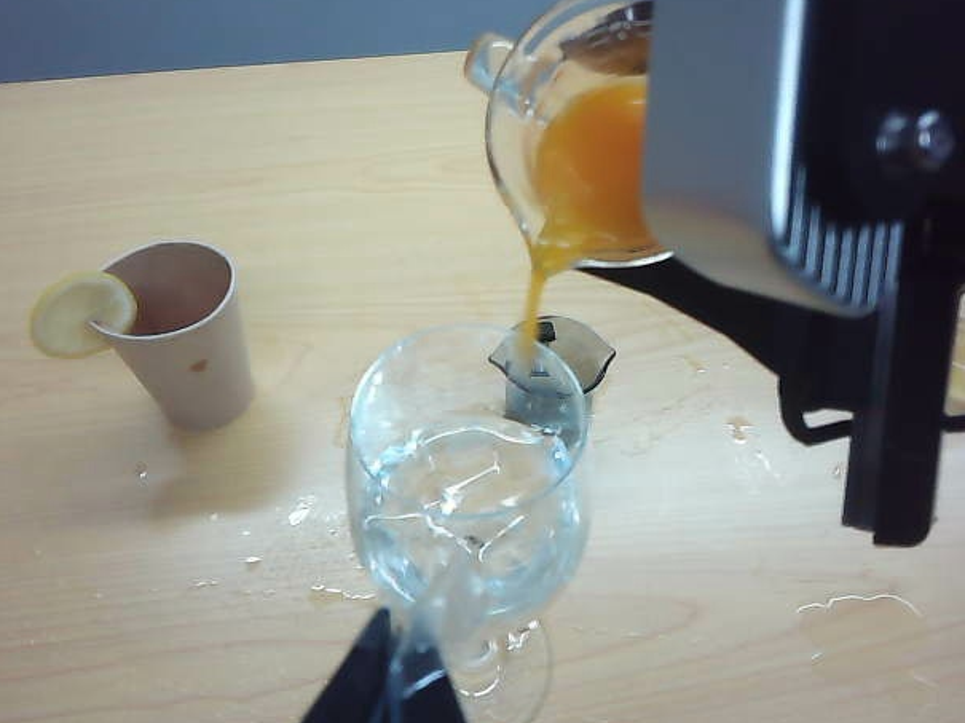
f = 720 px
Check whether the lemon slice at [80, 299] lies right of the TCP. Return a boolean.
false

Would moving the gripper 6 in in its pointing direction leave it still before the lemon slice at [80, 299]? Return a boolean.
true

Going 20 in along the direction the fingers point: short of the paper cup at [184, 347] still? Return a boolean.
false

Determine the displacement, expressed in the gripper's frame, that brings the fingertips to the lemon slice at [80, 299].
left: 7.2 in; down: 2.9 in; forward: 10.1 in

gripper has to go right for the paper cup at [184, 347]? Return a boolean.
false

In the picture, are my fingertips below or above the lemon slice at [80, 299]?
below

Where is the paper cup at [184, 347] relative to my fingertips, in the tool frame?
left: 5.4 in; down: 3.9 in; forward: 10.1 in

